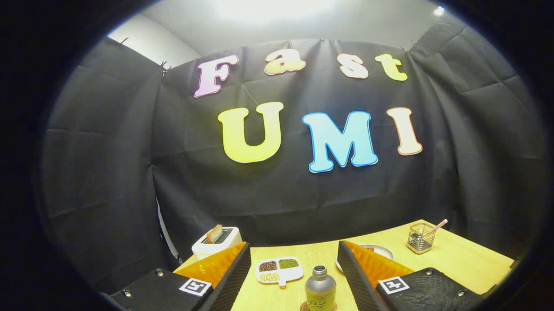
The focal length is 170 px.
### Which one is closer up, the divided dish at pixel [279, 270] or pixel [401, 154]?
the divided dish at pixel [279, 270]

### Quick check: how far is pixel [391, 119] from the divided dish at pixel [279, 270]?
about 96.8 cm

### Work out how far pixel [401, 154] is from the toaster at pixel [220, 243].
about 94.3 cm

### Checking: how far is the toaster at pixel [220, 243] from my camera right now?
about 44.8 cm

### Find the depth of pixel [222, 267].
about 8.7 cm

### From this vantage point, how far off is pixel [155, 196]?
about 76.6 cm

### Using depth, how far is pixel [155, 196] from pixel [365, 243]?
about 106.5 cm

